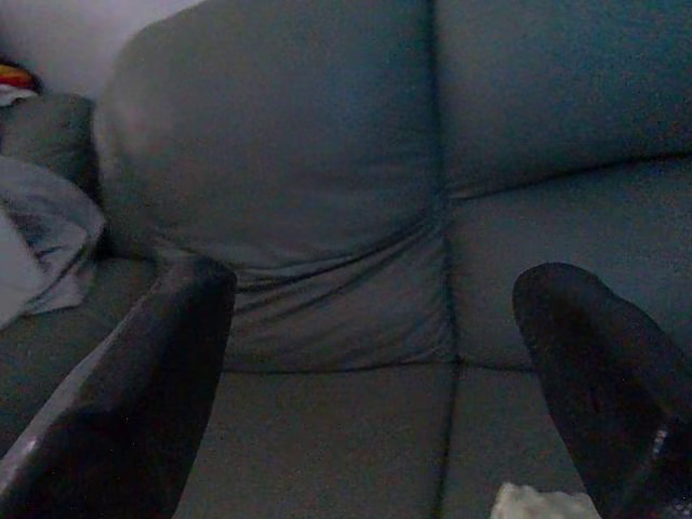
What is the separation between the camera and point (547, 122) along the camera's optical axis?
499 millimetres

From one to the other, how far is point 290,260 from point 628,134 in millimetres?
436

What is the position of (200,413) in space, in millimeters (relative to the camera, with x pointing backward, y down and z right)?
(-78, 27, -27)

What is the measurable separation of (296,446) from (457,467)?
0.696 ft

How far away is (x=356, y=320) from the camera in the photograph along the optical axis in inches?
24.53

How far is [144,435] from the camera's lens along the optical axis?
0.204 ft

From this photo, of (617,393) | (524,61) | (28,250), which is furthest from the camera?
(28,250)

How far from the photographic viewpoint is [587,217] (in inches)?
20.60

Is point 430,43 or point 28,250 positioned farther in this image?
point 28,250

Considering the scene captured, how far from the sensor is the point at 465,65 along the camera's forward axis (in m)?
0.523

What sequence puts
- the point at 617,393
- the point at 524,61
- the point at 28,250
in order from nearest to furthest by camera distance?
the point at 617,393 < the point at 524,61 < the point at 28,250

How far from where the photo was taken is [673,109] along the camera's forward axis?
0.455 meters

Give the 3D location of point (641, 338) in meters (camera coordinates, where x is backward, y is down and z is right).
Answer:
(-0.067, 0.012, 0.045)

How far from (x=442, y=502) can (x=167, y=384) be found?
1.561 ft

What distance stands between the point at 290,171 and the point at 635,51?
15.88 inches

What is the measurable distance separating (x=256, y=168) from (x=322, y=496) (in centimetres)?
41.2

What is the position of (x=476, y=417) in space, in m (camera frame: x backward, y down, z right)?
(-0.541, 0.195, 0.155)

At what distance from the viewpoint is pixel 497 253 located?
1.876 ft

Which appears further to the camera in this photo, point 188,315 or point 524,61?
point 524,61

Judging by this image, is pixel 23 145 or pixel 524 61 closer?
pixel 524 61

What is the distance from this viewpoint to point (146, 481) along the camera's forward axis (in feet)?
0.205

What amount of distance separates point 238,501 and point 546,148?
1.834 feet

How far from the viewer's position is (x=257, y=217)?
0.608 meters
